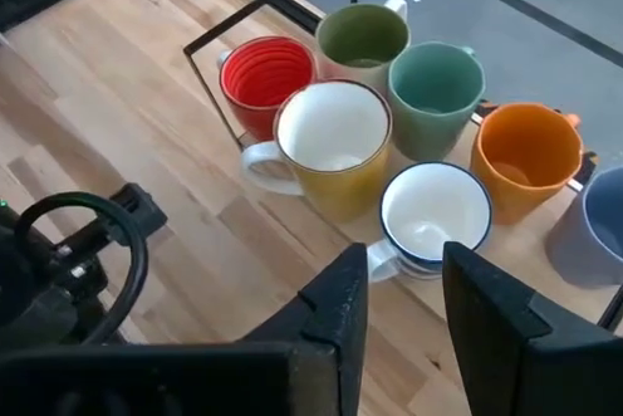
Input: In image coordinates, is the end effector's position right of the white blue-rimmed mug at (435, 209)? Reply YES or NO.
Output: NO
Input: left or right: gripper position relative to the orange mug at (528, 145) in the image?
Output: left
Input: As the camera sees it, how much left or right, up or down, and forward or back does the handle at (382, 253) need to travel to get to the white blue-rimmed mug at (435, 209)? (in m)
Output: 0.050 to the right / 0.030 up / 0.068 forward
Input: Direction in the image for moving the handle at (382, 253) to the orange mug at (528, 145)? Answer up or down.
Output: up
